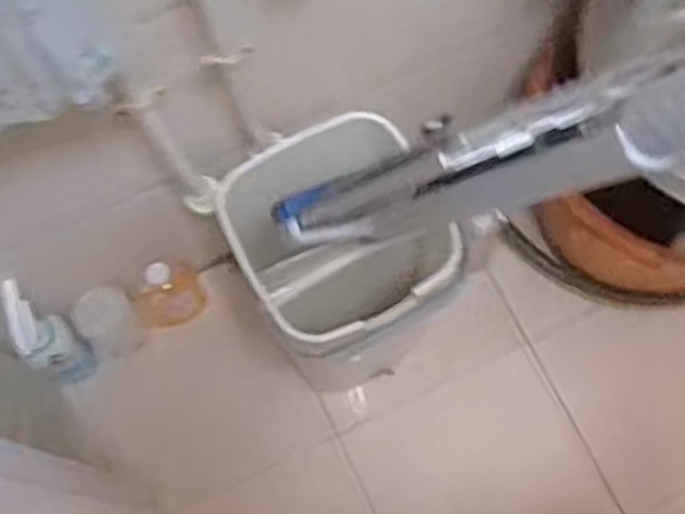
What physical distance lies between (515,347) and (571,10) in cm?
49.5

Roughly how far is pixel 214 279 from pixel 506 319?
0.42 m

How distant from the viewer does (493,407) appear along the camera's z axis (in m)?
1.28

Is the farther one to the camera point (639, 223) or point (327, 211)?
point (639, 223)

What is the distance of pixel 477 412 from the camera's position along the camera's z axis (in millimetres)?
1277

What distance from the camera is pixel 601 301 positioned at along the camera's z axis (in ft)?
4.28

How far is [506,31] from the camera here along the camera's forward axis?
1.04m

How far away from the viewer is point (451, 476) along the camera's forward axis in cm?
126.3

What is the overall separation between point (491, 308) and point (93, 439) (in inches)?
22.81

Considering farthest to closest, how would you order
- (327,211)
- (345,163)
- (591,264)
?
1. (591,264)
2. (345,163)
3. (327,211)

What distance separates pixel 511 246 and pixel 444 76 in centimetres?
32.4

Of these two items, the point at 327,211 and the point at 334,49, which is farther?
the point at 334,49

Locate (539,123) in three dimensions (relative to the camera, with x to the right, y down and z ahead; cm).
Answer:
(9.8, -6.7, 45.1)

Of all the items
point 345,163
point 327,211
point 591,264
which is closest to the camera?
point 327,211

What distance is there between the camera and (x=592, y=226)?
3.463 ft

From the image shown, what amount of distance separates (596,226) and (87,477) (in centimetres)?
75.0

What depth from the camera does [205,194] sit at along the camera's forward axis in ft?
3.25

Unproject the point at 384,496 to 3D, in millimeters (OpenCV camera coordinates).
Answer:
(57, 330, 1254)

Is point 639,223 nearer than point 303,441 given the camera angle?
Yes

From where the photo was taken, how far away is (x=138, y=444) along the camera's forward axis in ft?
4.16

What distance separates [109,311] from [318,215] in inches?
20.76

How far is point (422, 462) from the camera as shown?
4.160ft

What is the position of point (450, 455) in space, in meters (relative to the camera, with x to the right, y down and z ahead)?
(0.151, 0.277, 1.269)
